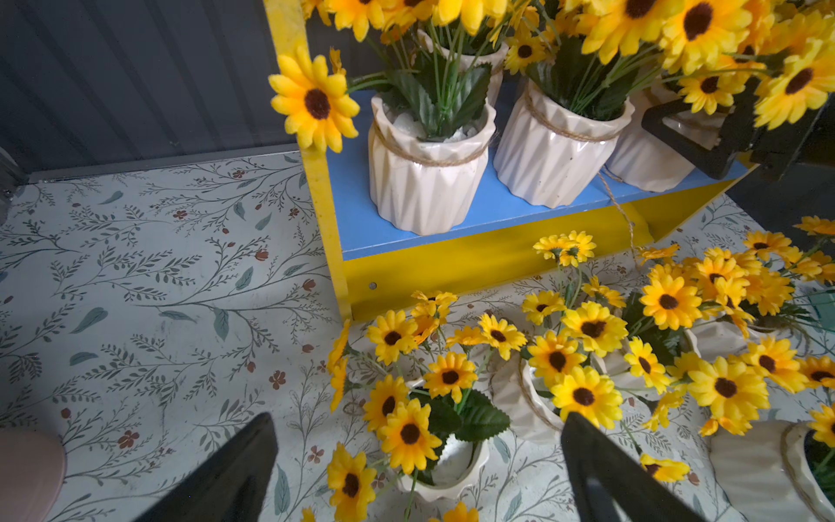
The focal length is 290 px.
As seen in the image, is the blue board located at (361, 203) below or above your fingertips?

above

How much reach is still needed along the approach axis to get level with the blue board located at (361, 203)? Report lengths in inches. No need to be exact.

7

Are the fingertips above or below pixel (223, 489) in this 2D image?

above

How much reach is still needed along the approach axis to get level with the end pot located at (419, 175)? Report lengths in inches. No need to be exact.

5

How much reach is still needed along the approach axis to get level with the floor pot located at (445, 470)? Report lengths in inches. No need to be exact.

3

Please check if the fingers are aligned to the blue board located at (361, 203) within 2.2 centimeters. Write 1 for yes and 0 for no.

0

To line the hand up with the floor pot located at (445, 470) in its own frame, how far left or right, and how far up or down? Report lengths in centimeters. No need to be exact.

2 to the right, 15 down

